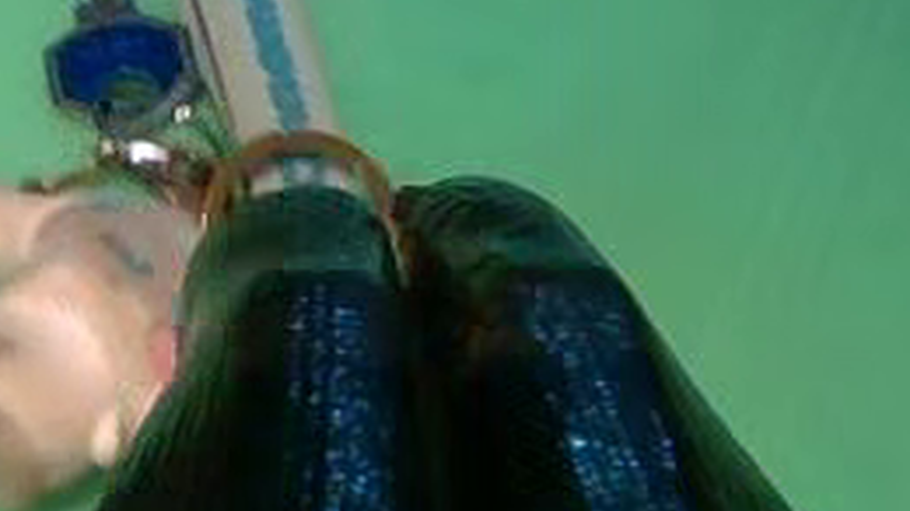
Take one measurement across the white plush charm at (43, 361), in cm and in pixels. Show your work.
True size ≈ 3.3 cm
Opposite edges: (27, 505), (63, 195)
Apparent size = sqrt((63 - 27)^2 + (505 - 195)^2) = 312 px
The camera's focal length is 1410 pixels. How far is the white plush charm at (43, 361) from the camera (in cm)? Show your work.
Distance from the camera = focal length * true size / apparent size = 1410 * 3.3 / 312 = 14.9 cm
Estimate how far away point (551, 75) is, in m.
0.194
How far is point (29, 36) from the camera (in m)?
0.180
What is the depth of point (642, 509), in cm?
6.2
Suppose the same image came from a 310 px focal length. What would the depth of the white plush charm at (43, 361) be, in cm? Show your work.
Distance from the camera = focal length * true size / apparent size = 310 * 3.3 / 312 = 3.3 cm
